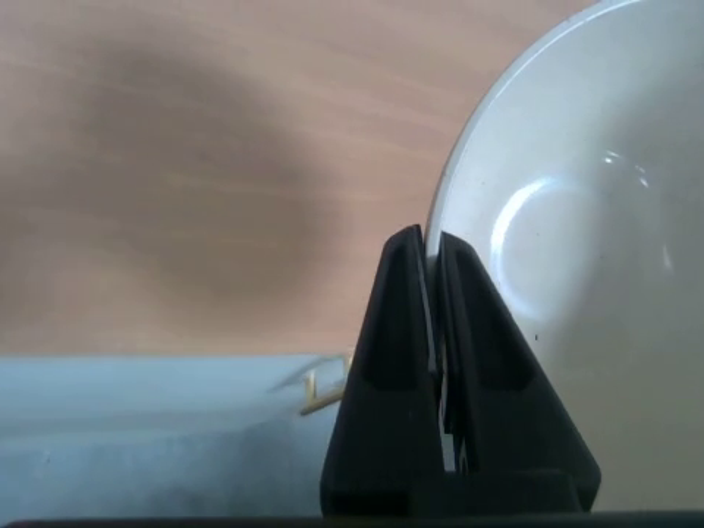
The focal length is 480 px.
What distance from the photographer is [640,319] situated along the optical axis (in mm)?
159

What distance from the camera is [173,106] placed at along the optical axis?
31.4cm

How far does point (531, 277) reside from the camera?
162 millimetres

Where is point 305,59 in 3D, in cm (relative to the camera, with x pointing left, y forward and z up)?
(3.6, 38.7, 16.3)

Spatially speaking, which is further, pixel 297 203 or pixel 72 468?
pixel 72 468

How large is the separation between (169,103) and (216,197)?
7.1 cm

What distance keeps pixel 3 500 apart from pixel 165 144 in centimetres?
79.2

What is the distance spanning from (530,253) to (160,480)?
3.017 feet

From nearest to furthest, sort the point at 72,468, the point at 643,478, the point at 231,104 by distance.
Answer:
the point at 643,478 < the point at 231,104 < the point at 72,468

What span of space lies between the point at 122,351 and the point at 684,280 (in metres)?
0.24

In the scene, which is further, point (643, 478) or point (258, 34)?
point (258, 34)

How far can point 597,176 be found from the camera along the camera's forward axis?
0.16 metres

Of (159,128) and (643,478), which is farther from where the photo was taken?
(159,128)

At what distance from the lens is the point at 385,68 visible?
1.403ft

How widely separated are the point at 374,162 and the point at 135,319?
8.11 inches

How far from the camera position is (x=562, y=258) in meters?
0.16

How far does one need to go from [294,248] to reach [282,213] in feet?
0.09

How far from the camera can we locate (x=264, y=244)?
0.30 metres

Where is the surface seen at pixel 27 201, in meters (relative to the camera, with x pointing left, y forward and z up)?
(0.161, 0.252, 0.031)

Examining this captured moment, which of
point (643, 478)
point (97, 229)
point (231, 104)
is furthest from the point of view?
point (231, 104)

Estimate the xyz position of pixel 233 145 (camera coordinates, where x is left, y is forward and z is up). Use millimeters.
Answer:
(76, 321, 77)

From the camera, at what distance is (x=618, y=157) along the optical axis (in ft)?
0.51

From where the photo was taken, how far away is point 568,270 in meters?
0.16
